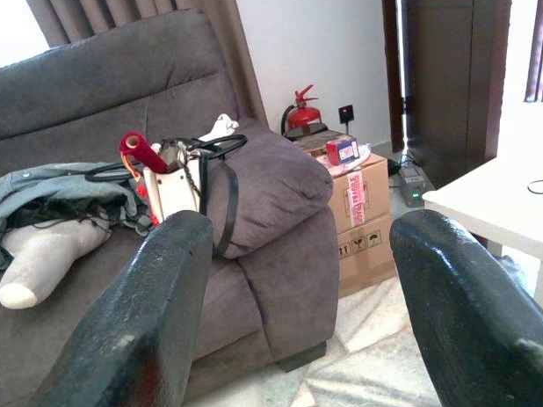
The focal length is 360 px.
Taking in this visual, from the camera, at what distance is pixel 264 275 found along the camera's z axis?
2.545ft

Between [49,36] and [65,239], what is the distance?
2.988 feet

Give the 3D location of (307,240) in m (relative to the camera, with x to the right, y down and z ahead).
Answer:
(0.077, 0.080, 0.772)

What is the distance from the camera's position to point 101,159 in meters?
1.040

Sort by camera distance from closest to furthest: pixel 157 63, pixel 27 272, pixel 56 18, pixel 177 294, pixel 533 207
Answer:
pixel 177 294 → pixel 27 272 → pixel 533 207 → pixel 157 63 → pixel 56 18

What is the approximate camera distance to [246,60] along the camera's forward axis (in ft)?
4.518

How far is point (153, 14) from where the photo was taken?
1.287m

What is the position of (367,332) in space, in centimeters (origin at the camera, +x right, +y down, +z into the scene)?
(27.4, 36.9, 100.8)

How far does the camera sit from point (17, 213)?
0.799 meters

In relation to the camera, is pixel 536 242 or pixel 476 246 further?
pixel 536 242

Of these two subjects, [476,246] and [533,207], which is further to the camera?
[533,207]

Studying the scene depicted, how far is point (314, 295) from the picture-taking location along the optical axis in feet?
2.748

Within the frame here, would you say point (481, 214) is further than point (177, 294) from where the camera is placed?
Yes

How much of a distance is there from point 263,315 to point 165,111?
0.675m

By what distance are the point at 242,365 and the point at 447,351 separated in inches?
34.83

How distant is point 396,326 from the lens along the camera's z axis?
1001 millimetres

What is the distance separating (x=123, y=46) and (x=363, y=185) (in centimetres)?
81.2

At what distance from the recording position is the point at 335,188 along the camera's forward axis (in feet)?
3.202

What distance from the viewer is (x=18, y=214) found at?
79.9 centimetres

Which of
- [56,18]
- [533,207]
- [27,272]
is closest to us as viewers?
[27,272]

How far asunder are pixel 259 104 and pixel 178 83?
1.391ft

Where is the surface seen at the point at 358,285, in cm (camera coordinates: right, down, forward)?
(27.9, 26.2, 113.4)

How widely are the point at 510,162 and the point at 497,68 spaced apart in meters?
0.256
